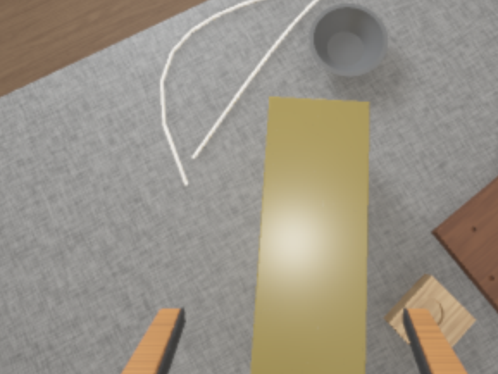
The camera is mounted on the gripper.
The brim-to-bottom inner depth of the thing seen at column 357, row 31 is 23 millimetres.
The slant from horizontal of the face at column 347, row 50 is 0°.
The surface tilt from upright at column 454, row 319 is 90°.
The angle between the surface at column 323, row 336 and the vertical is 90°.
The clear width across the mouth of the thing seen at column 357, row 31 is 74 millimetres.
